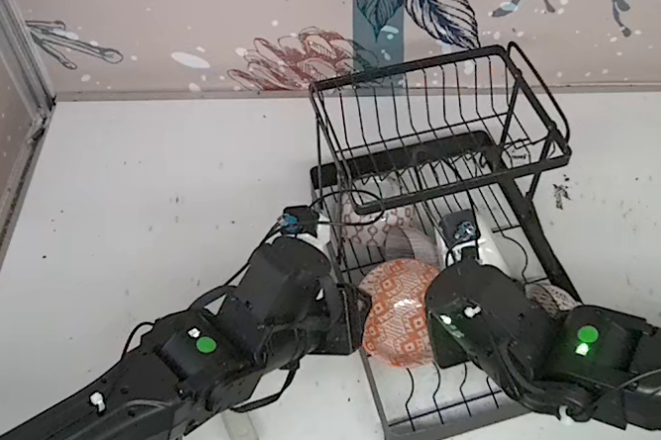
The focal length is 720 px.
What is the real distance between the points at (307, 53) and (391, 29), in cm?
14.8
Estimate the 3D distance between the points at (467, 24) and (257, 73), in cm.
36.7
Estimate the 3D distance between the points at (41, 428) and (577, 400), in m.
0.378
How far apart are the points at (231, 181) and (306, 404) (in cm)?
37.3
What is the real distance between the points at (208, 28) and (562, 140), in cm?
61.7
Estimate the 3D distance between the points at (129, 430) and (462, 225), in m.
0.337
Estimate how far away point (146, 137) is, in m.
1.236
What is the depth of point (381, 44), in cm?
121.6
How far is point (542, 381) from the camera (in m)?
0.559
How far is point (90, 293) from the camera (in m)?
0.999
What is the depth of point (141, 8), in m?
1.146
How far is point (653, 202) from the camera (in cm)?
109.2
